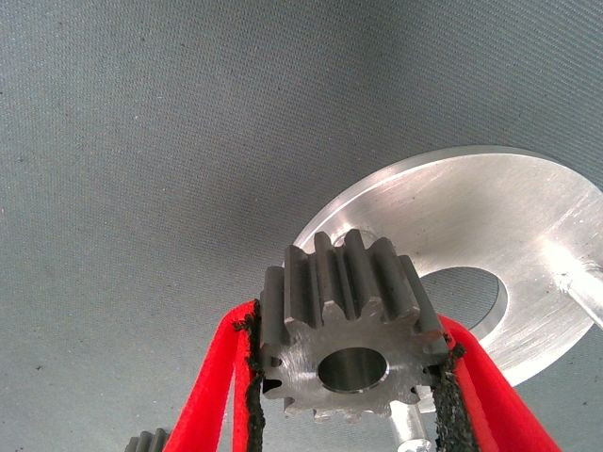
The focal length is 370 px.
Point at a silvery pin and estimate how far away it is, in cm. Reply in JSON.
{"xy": [412, 439], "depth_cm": 15.3}
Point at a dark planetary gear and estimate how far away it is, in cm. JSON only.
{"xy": [344, 321], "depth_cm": 7.2}
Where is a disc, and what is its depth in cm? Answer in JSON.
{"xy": [471, 217], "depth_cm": 12.1}
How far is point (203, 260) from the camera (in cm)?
12.9
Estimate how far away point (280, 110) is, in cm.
10.4
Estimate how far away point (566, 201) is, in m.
0.121
